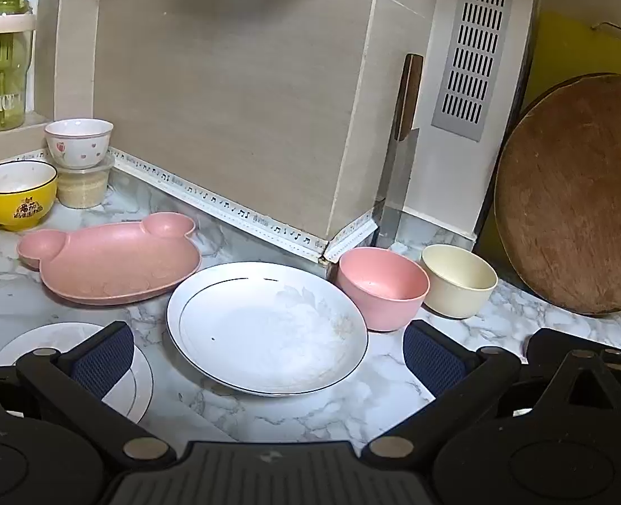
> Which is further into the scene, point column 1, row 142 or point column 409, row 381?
point column 1, row 142
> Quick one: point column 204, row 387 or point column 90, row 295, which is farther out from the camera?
point column 90, row 295
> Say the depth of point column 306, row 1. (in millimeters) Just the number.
391
